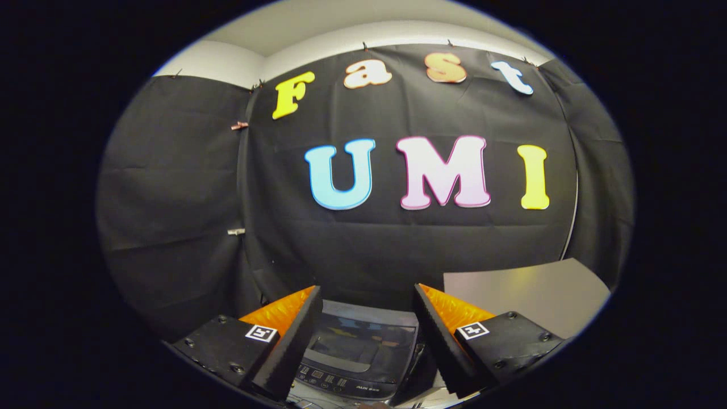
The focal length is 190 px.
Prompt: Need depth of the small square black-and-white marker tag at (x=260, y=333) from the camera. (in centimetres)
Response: It's about 6.0 cm away.

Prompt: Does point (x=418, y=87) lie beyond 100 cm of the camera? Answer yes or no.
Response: No

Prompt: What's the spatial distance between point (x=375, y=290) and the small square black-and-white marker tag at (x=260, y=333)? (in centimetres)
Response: roughly 79.2 cm

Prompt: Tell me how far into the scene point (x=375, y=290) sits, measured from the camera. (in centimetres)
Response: Estimated at 77.2 cm.

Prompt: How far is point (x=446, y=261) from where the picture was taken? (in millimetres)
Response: Estimated at 671 mm.

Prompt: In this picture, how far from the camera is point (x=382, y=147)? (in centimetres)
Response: Roughly 69.5 cm from the viewpoint.

